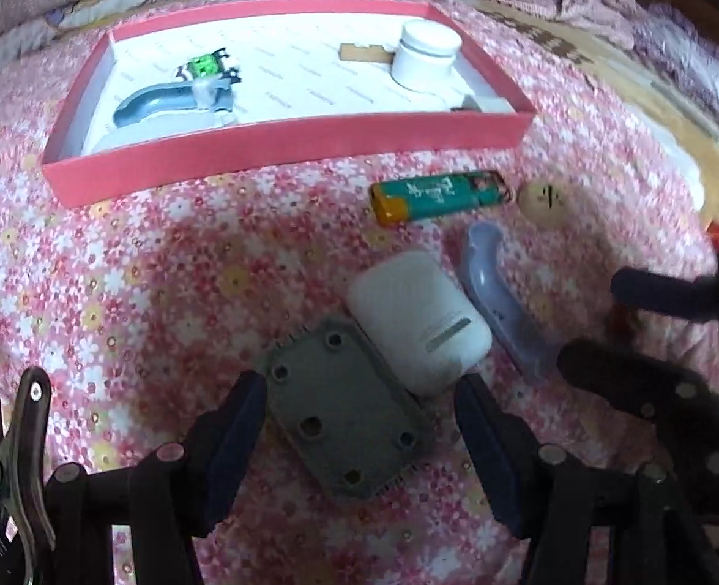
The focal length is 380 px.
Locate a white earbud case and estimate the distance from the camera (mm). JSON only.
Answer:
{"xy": [418, 322], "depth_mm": 135}

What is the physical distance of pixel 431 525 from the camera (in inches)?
4.69

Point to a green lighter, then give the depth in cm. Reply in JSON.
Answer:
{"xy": [437, 198], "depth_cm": 17.8}

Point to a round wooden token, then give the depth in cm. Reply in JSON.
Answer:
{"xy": [543, 207], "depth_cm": 18.8}

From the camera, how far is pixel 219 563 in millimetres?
101

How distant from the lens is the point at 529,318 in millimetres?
161

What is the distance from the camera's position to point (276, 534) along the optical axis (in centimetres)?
11.0

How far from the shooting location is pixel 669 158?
0.877 feet

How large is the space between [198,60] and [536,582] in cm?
27.4

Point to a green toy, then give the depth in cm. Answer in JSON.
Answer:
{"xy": [201, 70], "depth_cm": 18.9}

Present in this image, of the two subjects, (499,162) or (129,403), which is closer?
(129,403)

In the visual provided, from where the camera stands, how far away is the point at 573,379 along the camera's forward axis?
11.6 centimetres

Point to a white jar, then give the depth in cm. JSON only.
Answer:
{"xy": [424, 51], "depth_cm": 20.2}

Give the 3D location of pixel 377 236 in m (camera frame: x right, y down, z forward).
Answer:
(0.008, -0.026, 0.174)

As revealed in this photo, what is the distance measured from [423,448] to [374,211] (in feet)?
0.362

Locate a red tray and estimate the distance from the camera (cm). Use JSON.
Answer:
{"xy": [275, 153], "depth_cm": 17.4}

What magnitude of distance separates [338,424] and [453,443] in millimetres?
47

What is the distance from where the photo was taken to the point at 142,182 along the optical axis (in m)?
0.159

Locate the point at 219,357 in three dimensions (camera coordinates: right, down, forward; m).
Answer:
(-0.054, 0.025, 0.137)

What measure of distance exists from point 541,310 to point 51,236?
256 mm

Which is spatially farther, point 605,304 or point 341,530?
point 605,304

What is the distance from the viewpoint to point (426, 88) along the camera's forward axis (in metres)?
0.228
